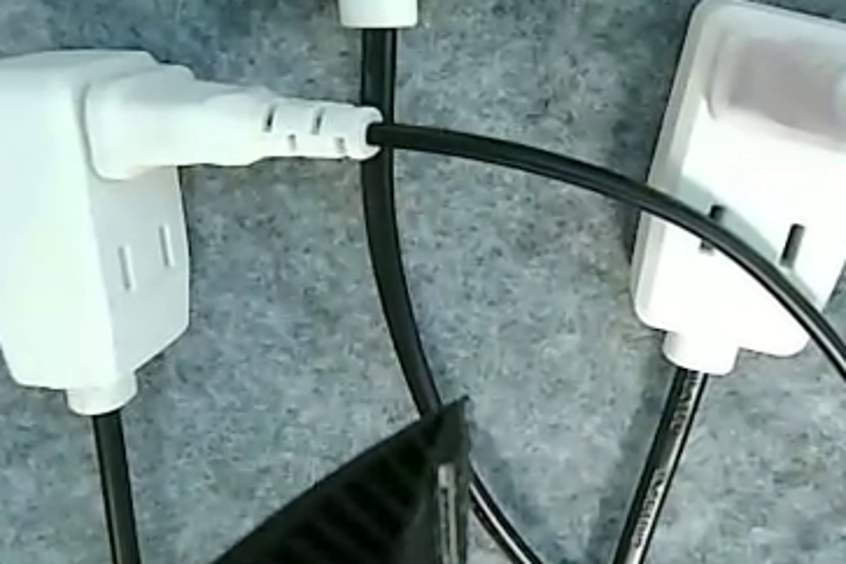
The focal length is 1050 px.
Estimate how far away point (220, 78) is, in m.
0.21
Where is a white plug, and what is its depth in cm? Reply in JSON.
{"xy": [222, 120], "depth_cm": 17.8}
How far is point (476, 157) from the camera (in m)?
0.18
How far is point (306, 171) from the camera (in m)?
0.21
